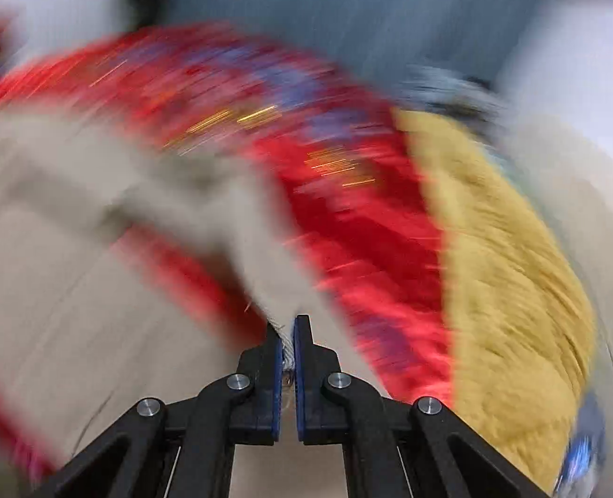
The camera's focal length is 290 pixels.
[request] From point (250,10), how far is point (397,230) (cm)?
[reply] 258.9 cm
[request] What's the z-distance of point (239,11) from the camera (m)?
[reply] 1.921 m
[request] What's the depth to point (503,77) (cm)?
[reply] 176.1 cm
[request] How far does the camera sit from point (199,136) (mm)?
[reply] 497 mm
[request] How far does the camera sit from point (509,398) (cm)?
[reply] 33.4 cm
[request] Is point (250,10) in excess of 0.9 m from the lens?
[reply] yes
